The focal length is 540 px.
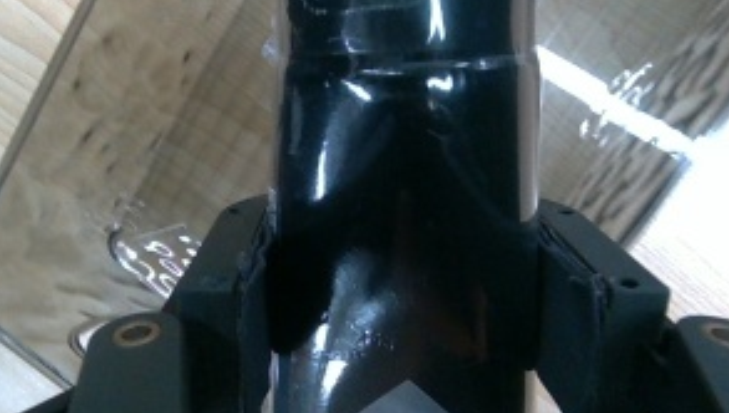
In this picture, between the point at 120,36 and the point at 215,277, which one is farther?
the point at 120,36

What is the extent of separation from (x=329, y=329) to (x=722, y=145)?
174mm

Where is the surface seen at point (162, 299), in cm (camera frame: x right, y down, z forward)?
(-8.9, 4.1, 23.6)

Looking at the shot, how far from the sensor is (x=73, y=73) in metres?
0.160

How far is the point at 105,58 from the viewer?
0.168m

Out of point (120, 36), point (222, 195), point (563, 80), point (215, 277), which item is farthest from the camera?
point (222, 195)

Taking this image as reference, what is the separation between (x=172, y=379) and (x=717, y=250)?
7.82 inches

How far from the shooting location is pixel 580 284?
0.246 feet

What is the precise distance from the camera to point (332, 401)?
79 millimetres

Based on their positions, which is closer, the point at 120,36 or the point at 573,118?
the point at 120,36

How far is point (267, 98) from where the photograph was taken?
218 millimetres

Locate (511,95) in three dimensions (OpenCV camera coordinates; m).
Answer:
(0.020, -0.015, 0.076)

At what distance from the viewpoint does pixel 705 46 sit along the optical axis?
17.6cm

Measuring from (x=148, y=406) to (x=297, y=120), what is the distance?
4.2 cm

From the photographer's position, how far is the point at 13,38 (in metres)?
0.236

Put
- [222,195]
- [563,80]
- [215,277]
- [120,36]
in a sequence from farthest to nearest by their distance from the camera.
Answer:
[222,195], [563,80], [120,36], [215,277]

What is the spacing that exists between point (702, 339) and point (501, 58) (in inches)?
1.71

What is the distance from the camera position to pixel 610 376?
73mm

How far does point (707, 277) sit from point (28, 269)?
0.242 meters

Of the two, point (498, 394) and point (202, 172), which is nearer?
point (498, 394)

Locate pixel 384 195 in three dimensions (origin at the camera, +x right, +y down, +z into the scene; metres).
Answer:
(0.003, -0.002, 0.076)

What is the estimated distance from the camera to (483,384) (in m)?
0.079
